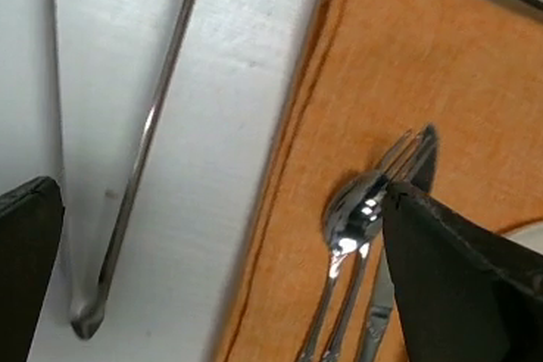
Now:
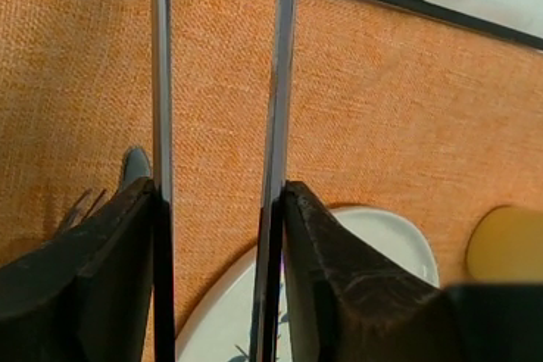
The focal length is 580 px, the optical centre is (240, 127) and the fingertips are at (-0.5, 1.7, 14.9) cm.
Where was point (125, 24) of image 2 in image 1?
[443, 28]
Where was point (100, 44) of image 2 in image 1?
[427, 38]
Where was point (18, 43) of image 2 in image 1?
[384, 25]
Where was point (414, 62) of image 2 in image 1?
out of view
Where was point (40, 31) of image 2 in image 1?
[397, 20]
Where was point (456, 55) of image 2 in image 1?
out of view
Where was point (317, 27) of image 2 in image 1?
out of view
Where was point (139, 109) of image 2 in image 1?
[438, 94]
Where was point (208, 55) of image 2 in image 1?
[490, 63]
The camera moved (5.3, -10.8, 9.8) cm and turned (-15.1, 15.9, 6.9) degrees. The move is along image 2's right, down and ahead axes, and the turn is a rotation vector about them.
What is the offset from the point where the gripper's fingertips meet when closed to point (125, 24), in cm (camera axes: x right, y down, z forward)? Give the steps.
In image 1: (443, 28)
Lens distortion: small
Without the rotation = (443, 28) rotated by (15.1, -15.9, -6.9) degrees = (261, -146)
Disparity in y = -146 - 24 = -170 px
Pixels from centre = -146 - 127 = -273 px
Depth = (focal length * move down - pixels from centre * move ahead) / disparity = (580 * (-10.8) - (-273) * 9.8) / (-170) = (-6264 - (-2675.4)) / (-170) = -3588.6 / (-170) = 21.1 cm
Right of the camera = (x - centre x) * depth / focal length = (125 - 240) * 21.1 / 580 = -4.2 cm
Down from the camera = (y - centre y) * depth / focal length = (24 - 127) * 21.1 / 580 = -3.7 cm
From the fingertips = (right, down, depth) - fingertips = (-4.2, -3.7, 21.1) - (-0.5, 1.7, 14.9) = (-3.7, -5.4, 6.2) cm
If I closed now, would that point be between the fingertips? no
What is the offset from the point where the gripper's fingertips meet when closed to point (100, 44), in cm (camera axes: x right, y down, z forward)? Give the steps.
In image 1: (427, 38)
Lens distortion: small
Without the rotation = (427, 38) rotated by (15.1, -15.9, -6.9) degrees = (246, -135)
Disparity in y = -135 - 44 = -179 px
Pixels from centre = -135 - 127 = -262 px
Depth = (focal length * move down - pixels from centre * move ahead) / disparity = (580 * (-10.8) - (-262) * 9.8) / (-179) = (-6264 - (-2567.6)) / (-179) = -3696.4 / (-179) = 20.7 cm
Right of the camera = (x - centre x) * depth / focal length = (100 - 240) * 20.7 / 580 = -5.0 cm
Down from the camera = (y - centre y) * depth / focal length = (44 - 127) * 20.7 / 580 = -3.0 cm
From the fingertips = (right, down, depth) - fingertips = (-5.0, -3.0, 20.7) - (-0.5, 1.7, 14.9) = (-4.5, -4.7, 5.8) cm
If I closed now, would that point be between the fingertips? no
